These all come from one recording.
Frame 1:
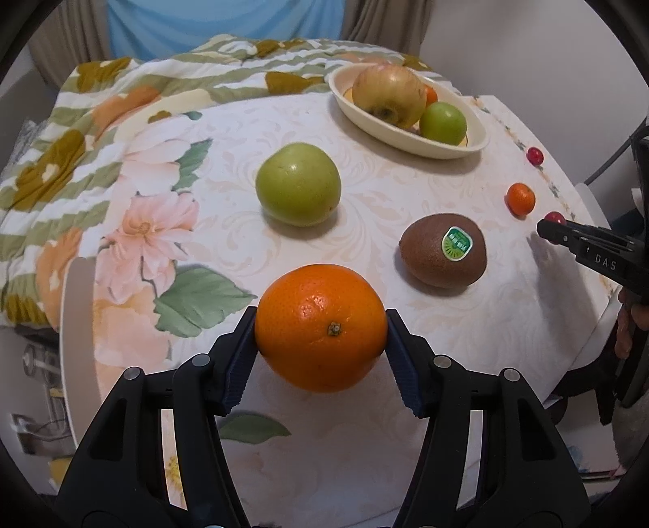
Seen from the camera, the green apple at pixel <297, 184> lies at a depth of 14.1cm.
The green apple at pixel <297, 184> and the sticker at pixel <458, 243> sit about 10.2cm from each other.
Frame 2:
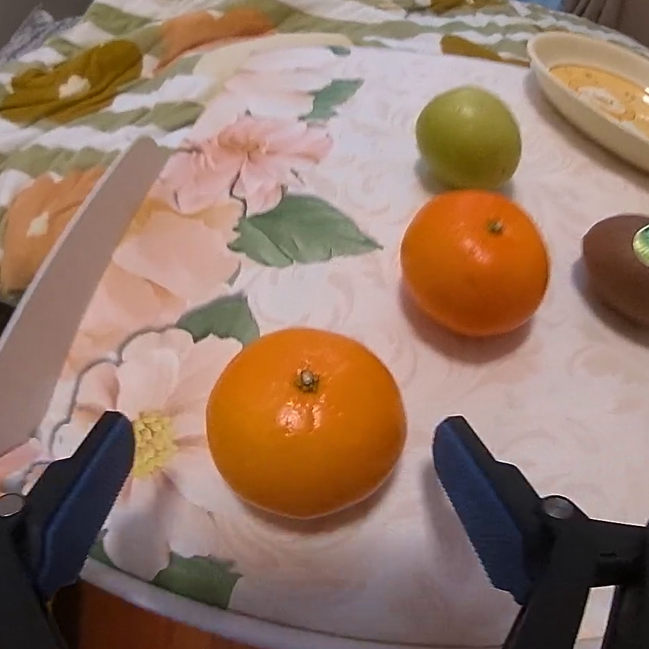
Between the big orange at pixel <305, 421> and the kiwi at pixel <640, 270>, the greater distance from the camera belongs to the kiwi.
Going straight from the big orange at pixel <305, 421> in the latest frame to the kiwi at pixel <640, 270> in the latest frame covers 14.8cm.
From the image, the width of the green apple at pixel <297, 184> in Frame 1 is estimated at 5.3cm.
